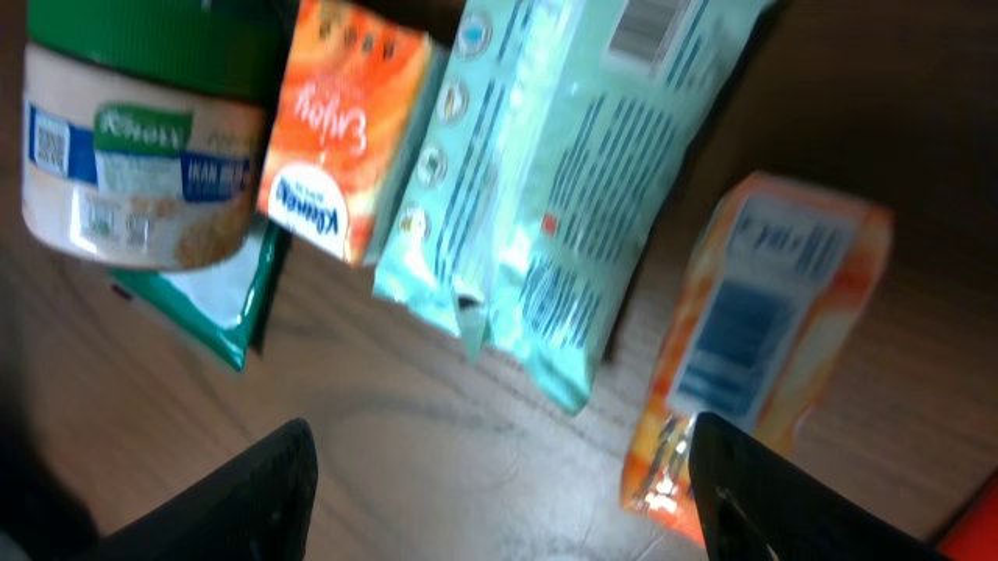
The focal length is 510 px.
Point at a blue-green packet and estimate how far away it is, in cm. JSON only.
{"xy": [583, 78], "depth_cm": 12.9}
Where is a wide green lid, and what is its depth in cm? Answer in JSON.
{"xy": [203, 45], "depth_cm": 14.8}
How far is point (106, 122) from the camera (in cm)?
14.2
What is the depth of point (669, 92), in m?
0.123
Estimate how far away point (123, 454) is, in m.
0.282
